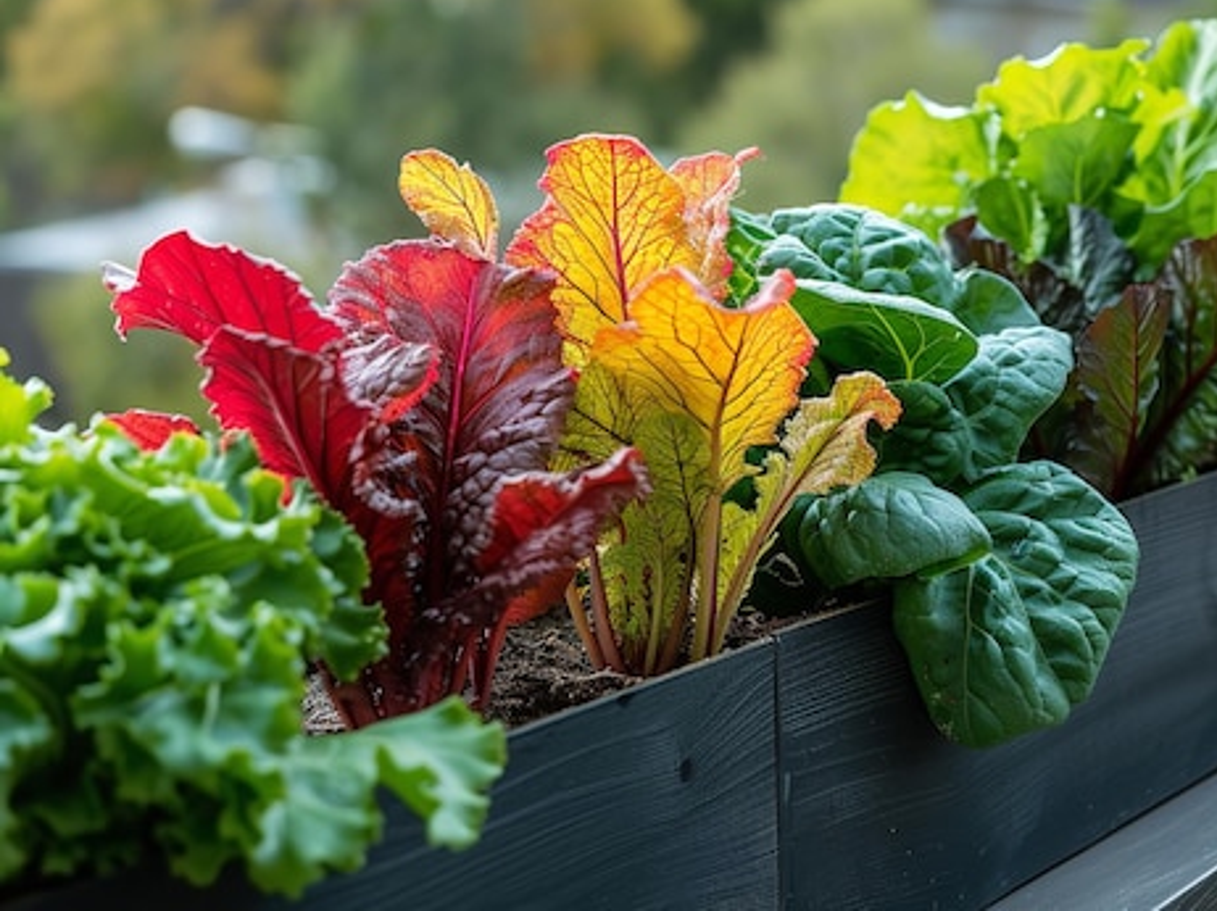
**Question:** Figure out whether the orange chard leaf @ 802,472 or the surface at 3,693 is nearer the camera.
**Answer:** The surface at 3,693 is the nearer one.

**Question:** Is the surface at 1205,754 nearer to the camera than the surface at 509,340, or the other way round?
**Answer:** It's the surface at 509,340.

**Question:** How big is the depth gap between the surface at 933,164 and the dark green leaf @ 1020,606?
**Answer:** Depth difference is 316 millimetres.

